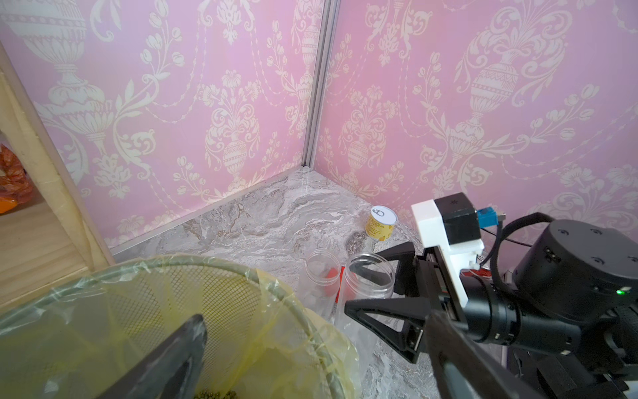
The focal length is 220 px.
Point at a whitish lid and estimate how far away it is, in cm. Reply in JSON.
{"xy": [384, 215], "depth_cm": 62.4}
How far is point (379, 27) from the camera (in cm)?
61.6
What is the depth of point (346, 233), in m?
0.636
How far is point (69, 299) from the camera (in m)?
0.151
